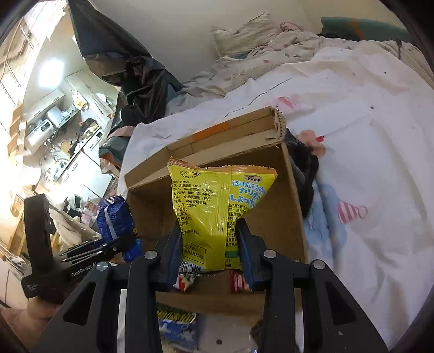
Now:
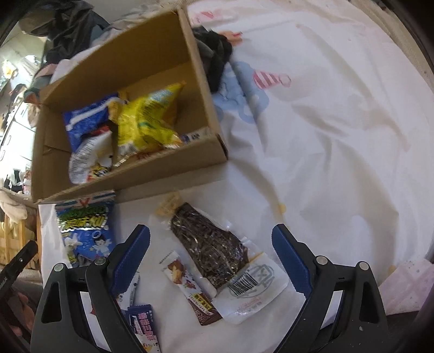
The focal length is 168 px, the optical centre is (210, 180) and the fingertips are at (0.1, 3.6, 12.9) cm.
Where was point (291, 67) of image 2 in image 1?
[368, 189]
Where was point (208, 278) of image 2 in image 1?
out of view
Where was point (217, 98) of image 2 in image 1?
[305, 227]
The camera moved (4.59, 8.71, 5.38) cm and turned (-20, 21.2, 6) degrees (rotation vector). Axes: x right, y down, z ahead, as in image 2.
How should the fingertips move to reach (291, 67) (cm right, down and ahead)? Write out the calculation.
Match in image 1: (368, 189)
Lens distortion: too large to triangulate
Depth ≈ 17.7 cm
Right of the camera ≈ 11.6 cm
Down from the camera ≈ -16.1 cm
From the fingertips = (right, down, depth) - fingertips = (11.6, -16.1, 17.7) - (0.1, 3.6, 12.9) = (11.5, -19.7, 4.8) cm
Would closing now pinch that exact spot? no
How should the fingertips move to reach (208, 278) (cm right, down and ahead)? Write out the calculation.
Match in image 1: out of view, so can't triangulate
Depth ≈ 13.8 cm
Right of the camera ≈ -0.2 cm
Down from the camera ≈ 9.2 cm
From the fingertips = (right, down, depth) - fingertips = (-0.2, 9.2, 13.8) - (0.1, 3.6, 12.9) = (-0.3, 5.6, 0.9) cm
Would closing now pinch that exact spot? no
